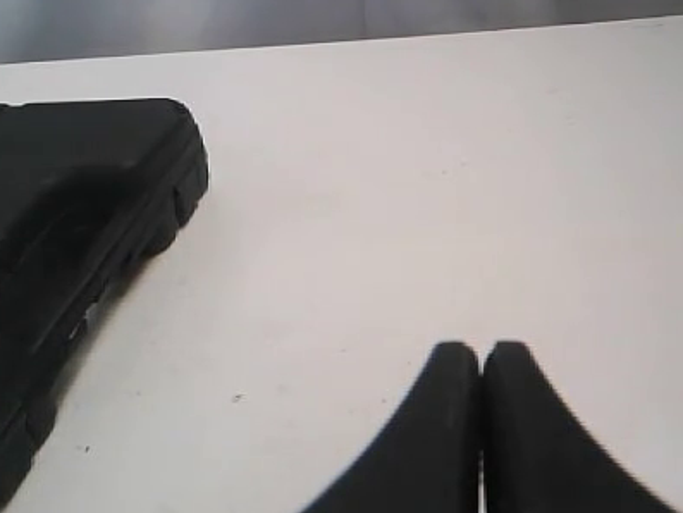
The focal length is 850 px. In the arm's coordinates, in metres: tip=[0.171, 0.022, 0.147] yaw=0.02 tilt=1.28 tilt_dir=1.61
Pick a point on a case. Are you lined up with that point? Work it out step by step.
Case: pixel (23, 271)
Where the gripper would land if lowered vertically: below the picture
Gap right in the picture ≈ -0.206 m
Gap up in the picture ≈ 0.213 m
Picture right, in the arm's axes = (cos(yaw), sin(yaw)) = (cos(0.02), sin(0.02)) = (1.000, 0.020)
Picture up, in the arm's axes = (-sin(yaw), cos(yaw)) = (-0.020, 1.000)
Move = gap right × picture right + gap up × picture up = -0.206 × (1.000, 0.020) + 0.213 × (-0.020, 1.000) = (-0.210, 0.209) m
Target = tip + move = (0.171, 0.022) + (-0.210, 0.209) = (-0.039, 0.231) m
Distance to move = √((-0.210)² + 0.209²) = 0.296 m
Lined up (within 0.02 m)? 0.296 ≥ 0.02, so no
